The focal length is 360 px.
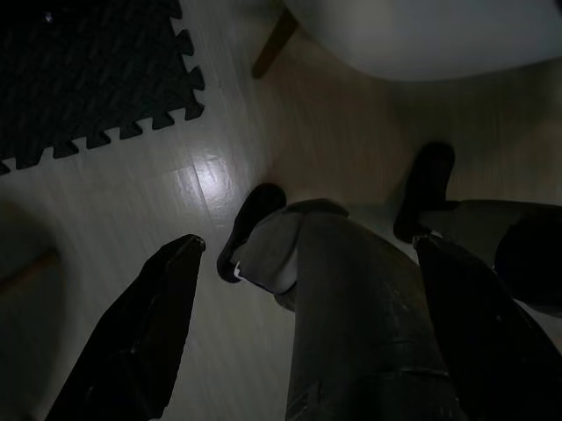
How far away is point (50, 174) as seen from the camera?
589mm

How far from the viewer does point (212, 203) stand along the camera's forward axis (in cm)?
62.3

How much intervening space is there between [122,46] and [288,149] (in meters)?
0.297

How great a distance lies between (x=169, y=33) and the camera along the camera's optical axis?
21.26 inches

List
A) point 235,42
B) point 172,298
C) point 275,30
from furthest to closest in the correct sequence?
point 235,42 → point 275,30 → point 172,298

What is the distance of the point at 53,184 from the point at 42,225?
0.250ft

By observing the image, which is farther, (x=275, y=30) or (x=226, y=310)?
(x=226, y=310)

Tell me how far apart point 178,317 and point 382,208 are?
599mm

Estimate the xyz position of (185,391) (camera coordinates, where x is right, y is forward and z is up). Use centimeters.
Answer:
(-19.3, 70.8, -36.1)

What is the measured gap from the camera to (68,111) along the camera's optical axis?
1.830 ft

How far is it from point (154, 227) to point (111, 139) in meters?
0.163

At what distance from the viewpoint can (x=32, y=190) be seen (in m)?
0.594

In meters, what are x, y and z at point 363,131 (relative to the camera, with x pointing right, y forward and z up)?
(0.136, 0.611, 0.134)

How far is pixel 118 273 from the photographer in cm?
64.0

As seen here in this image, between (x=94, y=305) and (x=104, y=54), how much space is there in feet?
1.416

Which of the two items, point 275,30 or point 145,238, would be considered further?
point 145,238

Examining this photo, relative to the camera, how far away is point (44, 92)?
1.803 ft

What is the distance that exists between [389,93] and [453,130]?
0.444 feet

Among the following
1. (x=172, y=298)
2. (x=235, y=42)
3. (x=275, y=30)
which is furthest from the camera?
(x=235, y=42)

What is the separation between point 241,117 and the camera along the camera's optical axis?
591mm

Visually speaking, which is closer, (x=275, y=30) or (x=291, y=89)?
(x=275, y=30)

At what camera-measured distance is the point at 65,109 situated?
55.7 centimetres

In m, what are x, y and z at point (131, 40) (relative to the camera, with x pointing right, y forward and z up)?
(-0.228, 0.536, 0.254)
